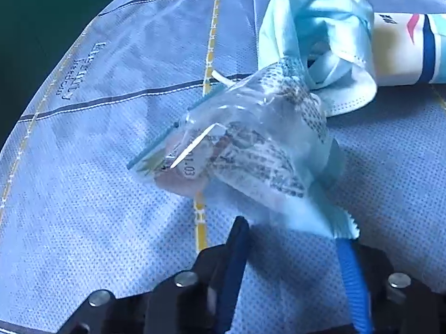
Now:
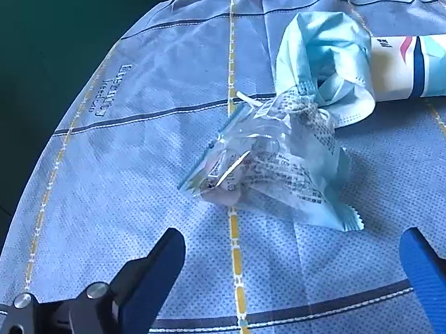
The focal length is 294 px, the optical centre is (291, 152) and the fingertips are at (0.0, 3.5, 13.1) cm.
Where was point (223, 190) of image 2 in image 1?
[181, 175]
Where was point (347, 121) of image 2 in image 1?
[342, 108]
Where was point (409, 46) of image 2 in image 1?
[417, 24]
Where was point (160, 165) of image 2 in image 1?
[121, 157]
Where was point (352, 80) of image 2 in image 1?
[349, 59]
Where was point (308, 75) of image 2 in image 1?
[296, 52]
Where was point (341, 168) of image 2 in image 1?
[332, 163]
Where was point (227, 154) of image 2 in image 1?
[192, 133]
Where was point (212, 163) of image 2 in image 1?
[173, 144]
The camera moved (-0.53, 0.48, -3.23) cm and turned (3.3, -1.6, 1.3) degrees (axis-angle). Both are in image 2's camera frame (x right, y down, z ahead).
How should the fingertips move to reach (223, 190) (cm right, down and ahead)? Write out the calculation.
Same point in image 1: (181, 175)
Lens distortion: too large to triangulate
Depth ≈ 14.6 cm
Right of the camera = (x − centre x) × depth ÷ focal length = (223 − 291) × 14.6 ÷ 294 = -3.4 cm
Down from the camera = (y − centre y) × depth ÷ focal length = (190 − 152) × 14.6 ÷ 294 = 1.9 cm
From the fingertips = (right, down, depth) − fingertips = (-3.4, 1.9, 14.6) − (0.0, 3.5, 13.1) = (-3.4, -1.6, 1.5) cm
If I closed now, would that point be between the fingertips? no
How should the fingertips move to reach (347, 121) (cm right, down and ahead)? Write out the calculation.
Same point in image 1: (342, 108)
Lens distortion: small
With the camera's turn undone = (342, 108) rotated by (-3.3, 1.6, -1.3) degrees = (349, 124)
Shift in y = 124 − 121 = 3 px, too small to triangulate
Depth ≈ 18.7 cm
Right of the camera = (x − centre x) × depth ÷ focal length = (347 − 291) × 18.7 ÷ 294 = 3.6 cm
Down from the camera = (y − centre y) × depth ÷ focal length = (121 − 152) × 18.7 ÷ 294 = -2.0 cm
From the fingertips = (right, down, depth) − fingertips = (3.6, -2.0, 18.7) − (0.0, 3.5, 13.1) = (3.6, -5.5, 5.6) cm
If I closed now, would that point be between the fingertips? no
